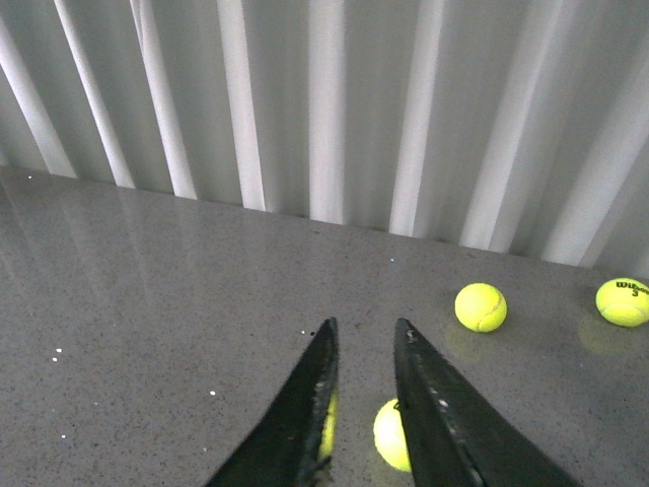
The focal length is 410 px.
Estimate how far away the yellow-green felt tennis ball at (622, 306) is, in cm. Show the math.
Actual size ≈ 6.7 cm
Endpoints: (622, 278), (622, 326)
Apparent size = 326 - 278 = 48 px
Depth = focal length * actual size / apparent size = 410 * 6.7 / 48 = 57.2 cm
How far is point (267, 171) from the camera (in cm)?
74.2
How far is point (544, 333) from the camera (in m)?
0.559
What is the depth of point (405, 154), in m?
0.652
